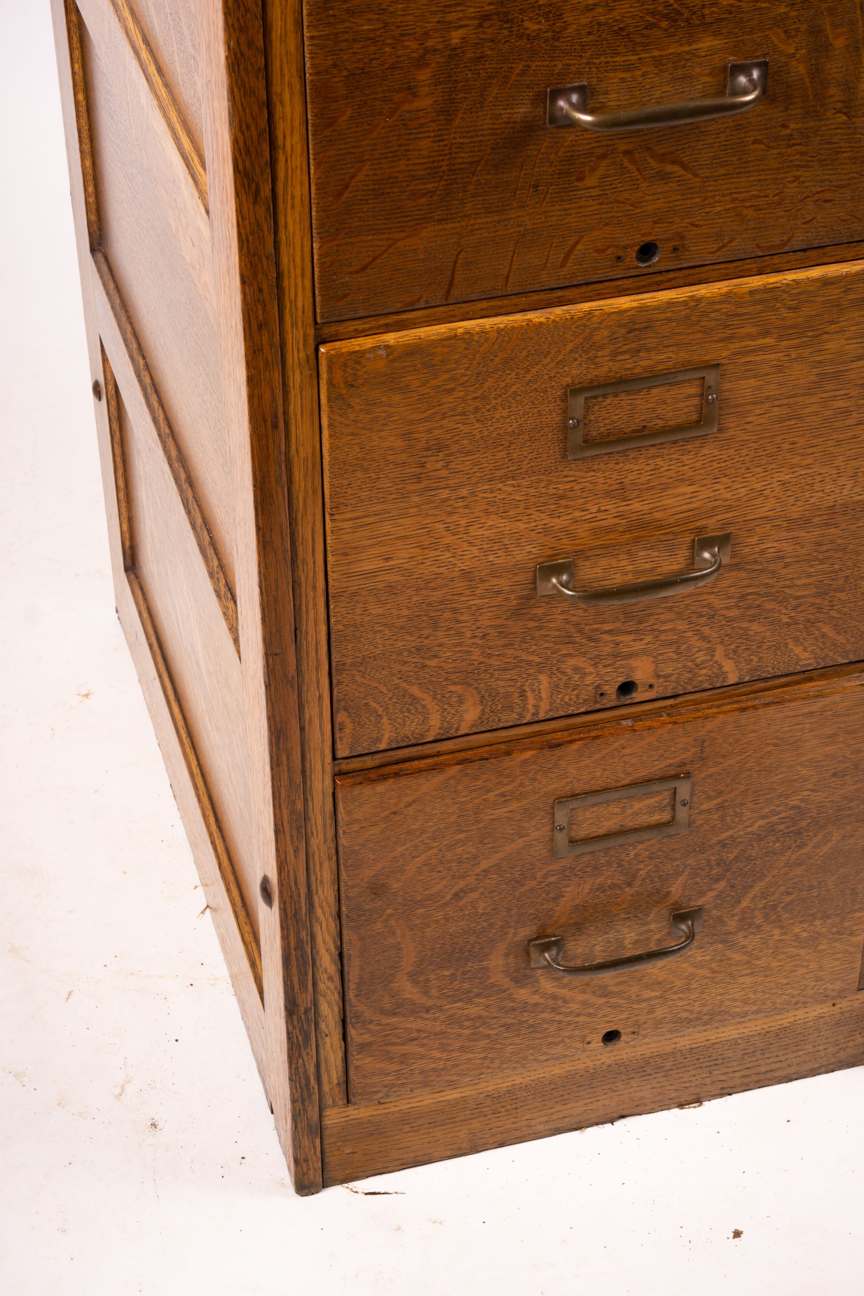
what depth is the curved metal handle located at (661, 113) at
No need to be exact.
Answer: That's 1.4 m.
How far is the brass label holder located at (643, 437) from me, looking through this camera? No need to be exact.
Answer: 1.5 m from the camera.
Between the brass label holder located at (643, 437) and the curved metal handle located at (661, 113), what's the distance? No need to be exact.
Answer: ~0.2 m
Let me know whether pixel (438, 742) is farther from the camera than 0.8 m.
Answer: Yes
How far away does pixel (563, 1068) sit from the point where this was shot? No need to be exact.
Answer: Pixel (563, 1068) sits about 1.7 m away.
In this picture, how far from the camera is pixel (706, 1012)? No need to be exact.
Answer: The depth is 1.7 m.
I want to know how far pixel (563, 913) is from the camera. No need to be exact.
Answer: 1.6 m.
